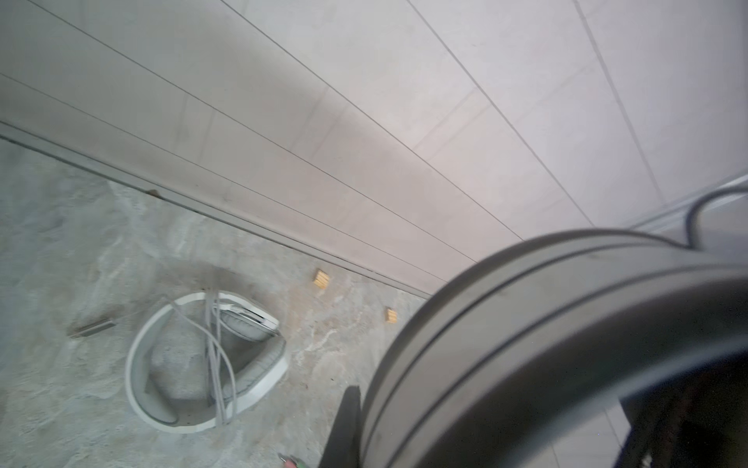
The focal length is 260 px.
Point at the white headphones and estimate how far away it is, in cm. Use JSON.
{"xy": [240, 316], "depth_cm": 39.7}
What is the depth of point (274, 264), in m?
0.570
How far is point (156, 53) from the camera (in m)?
0.341
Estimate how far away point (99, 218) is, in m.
0.410
